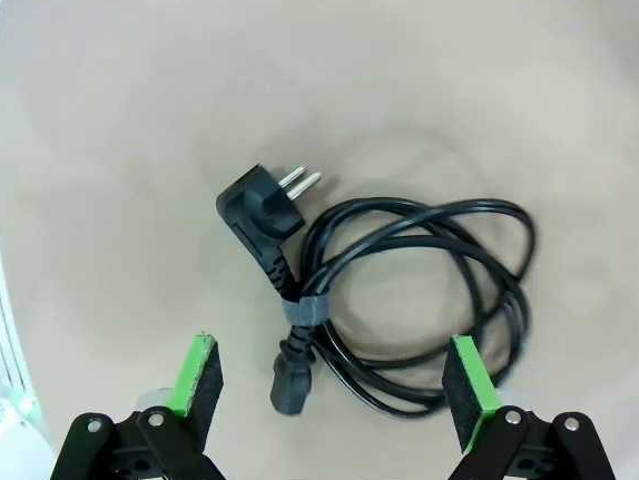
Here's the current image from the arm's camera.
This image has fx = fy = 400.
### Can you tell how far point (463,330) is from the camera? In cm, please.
Estimated at 21.7 centimeters.

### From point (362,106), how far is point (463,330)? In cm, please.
~13.5 centimeters

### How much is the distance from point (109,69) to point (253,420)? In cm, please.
roughly 23.4 centimeters

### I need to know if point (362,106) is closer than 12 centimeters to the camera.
no

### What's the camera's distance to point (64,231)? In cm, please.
Around 22.3 centimeters.

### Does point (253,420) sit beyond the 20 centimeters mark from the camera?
yes

